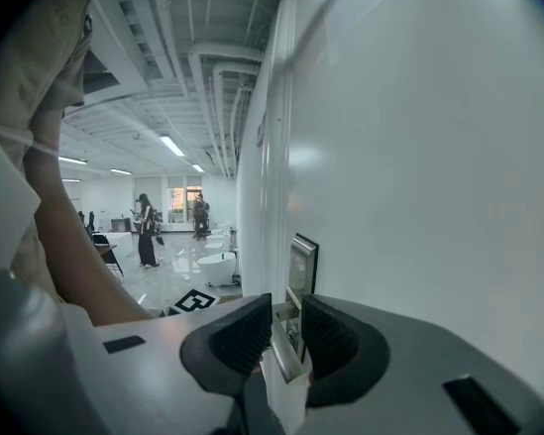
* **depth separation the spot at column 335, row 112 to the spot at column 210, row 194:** 373 cm
